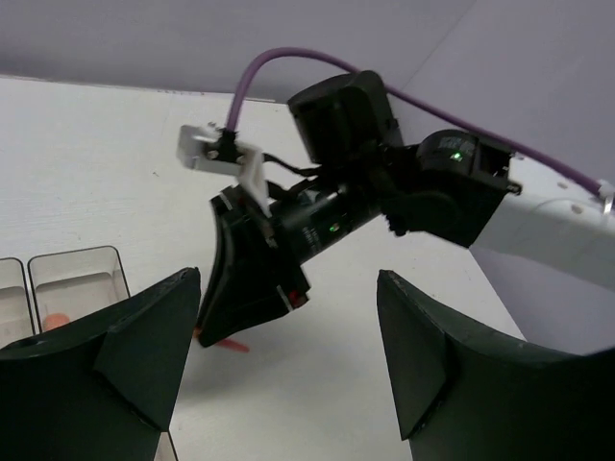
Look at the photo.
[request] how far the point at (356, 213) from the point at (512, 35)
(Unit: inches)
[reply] 26.3 in
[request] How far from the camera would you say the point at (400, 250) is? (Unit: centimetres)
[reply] 69.0 cm
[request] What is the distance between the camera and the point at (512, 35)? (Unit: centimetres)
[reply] 72.2 cm
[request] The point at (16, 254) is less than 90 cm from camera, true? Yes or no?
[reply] yes
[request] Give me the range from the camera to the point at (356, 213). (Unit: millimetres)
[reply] 303 mm
